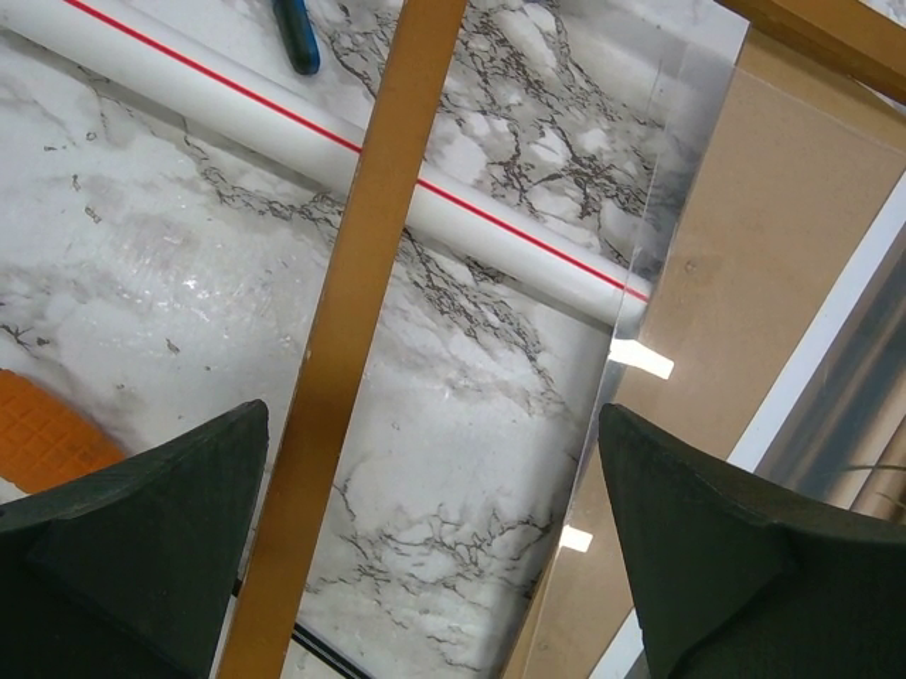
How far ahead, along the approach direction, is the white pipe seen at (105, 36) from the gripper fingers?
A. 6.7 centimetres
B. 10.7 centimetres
B.
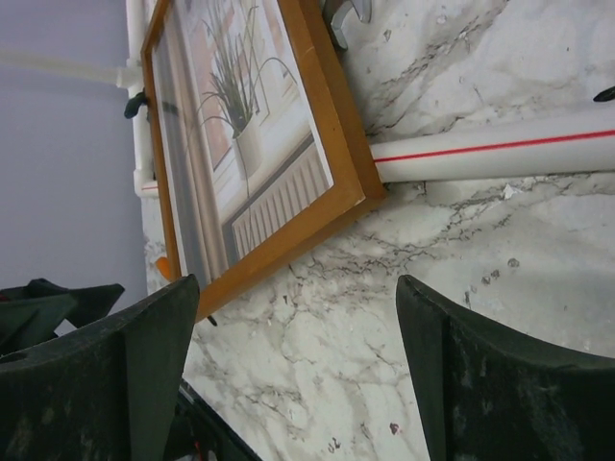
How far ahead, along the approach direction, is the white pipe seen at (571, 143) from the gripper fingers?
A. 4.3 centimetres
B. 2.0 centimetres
A.
